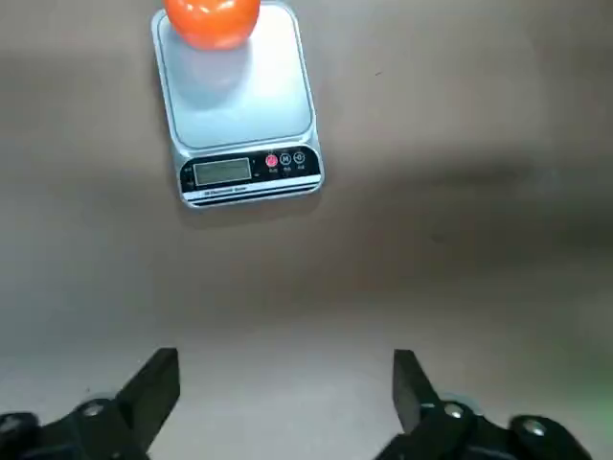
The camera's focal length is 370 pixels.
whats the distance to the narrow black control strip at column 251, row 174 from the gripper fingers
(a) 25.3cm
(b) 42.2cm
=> a
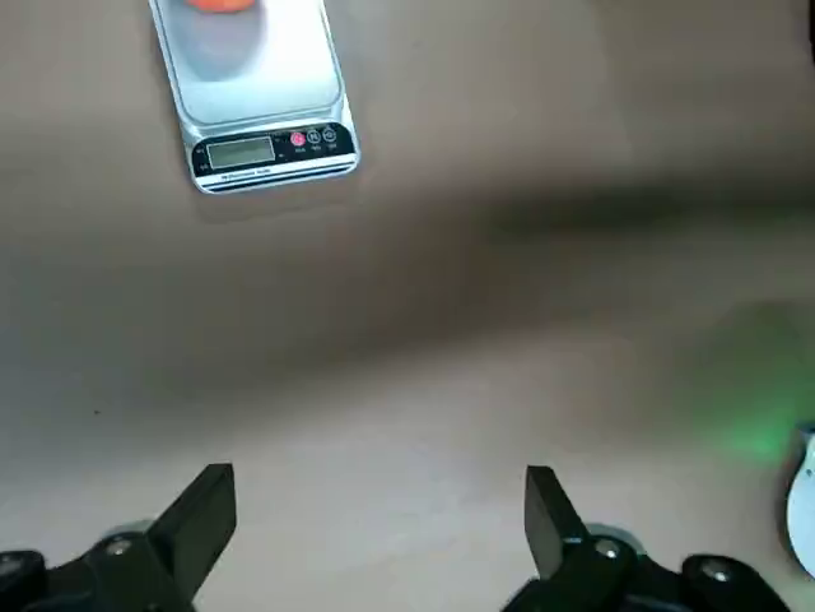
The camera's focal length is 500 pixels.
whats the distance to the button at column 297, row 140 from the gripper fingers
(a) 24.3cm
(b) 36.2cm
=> b
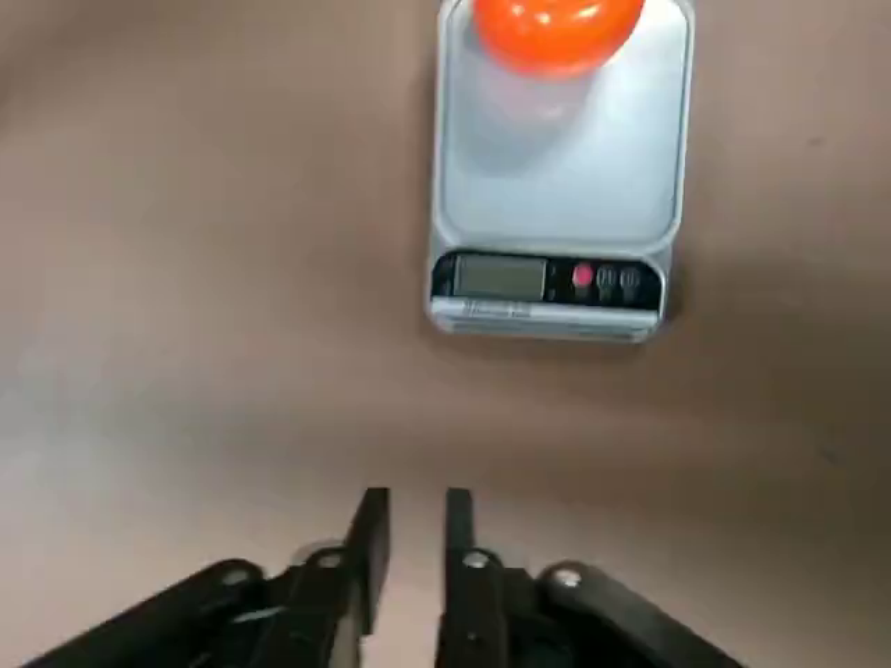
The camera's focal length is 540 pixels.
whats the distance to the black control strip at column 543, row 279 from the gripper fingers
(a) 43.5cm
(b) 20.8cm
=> b
